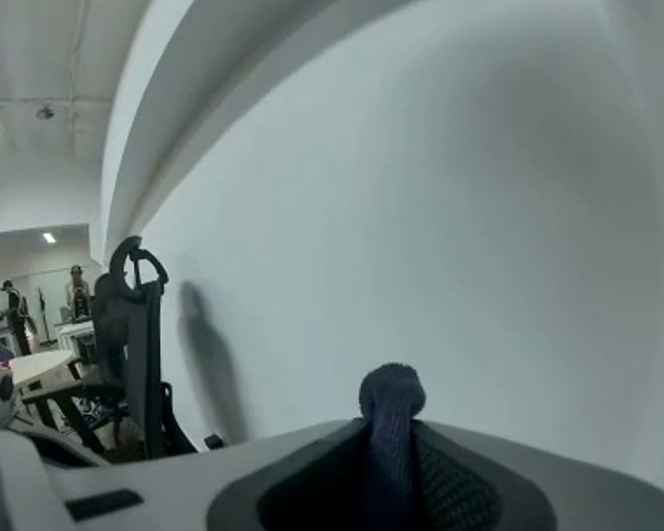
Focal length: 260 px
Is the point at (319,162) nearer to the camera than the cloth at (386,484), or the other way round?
cloth at (386,484)

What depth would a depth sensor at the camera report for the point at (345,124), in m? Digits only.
0.344

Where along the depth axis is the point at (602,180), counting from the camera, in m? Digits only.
0.151

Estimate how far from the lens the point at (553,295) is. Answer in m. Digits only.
0.187

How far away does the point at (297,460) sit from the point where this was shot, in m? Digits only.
0.065

